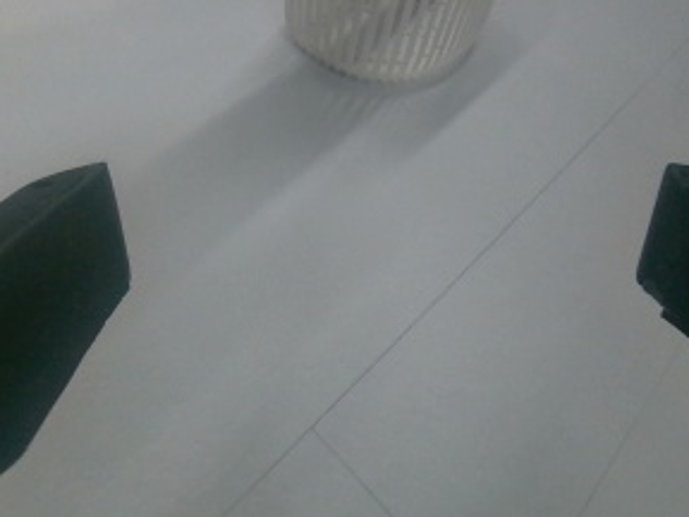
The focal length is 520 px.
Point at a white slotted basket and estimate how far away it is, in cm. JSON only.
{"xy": [388, 1], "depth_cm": 23.1}
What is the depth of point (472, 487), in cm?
19.1
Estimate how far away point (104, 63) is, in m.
0.26
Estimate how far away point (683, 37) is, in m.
0.35
